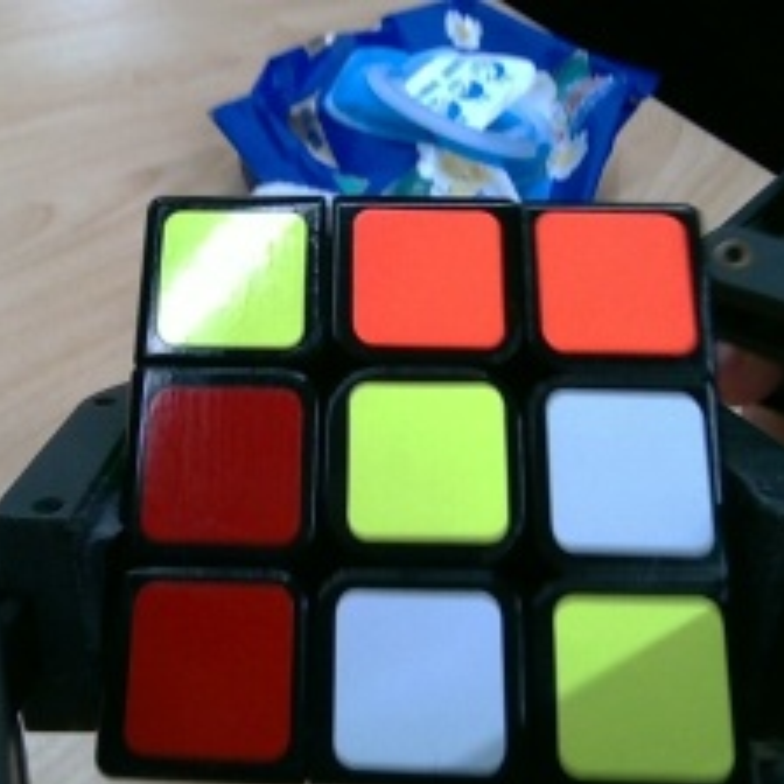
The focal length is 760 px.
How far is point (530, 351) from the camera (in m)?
0.08
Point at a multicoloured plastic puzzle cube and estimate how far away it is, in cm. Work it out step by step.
Location: (421, 582)
Endpoints: (128, 486), (716, 505)
Size in the image = √((716 - 128)² + (505 - 486)²) = 588 px
Actual size ≈ 6.0 cm
Distance = focal length · actual size / size in the image = 760 · 6.0 / 588 = 7.8 cm
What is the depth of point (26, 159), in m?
0.29
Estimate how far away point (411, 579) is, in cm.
7.6
